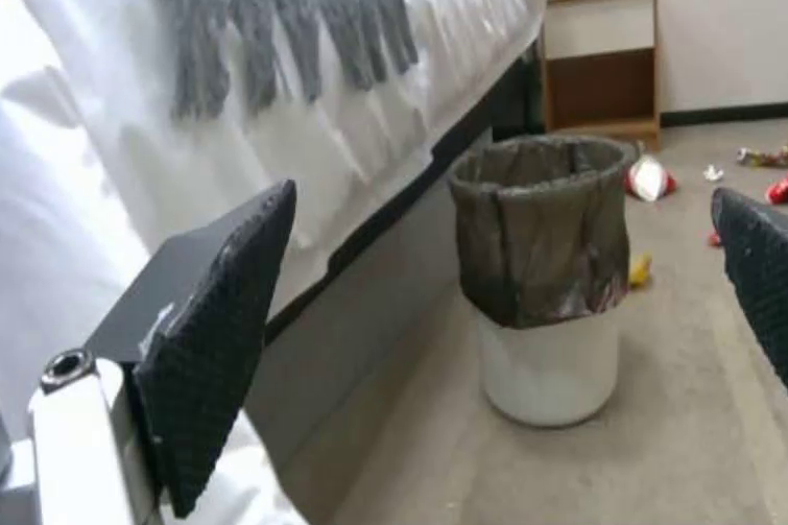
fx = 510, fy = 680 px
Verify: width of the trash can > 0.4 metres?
no
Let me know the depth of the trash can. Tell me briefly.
Approximately 0.597 metres.
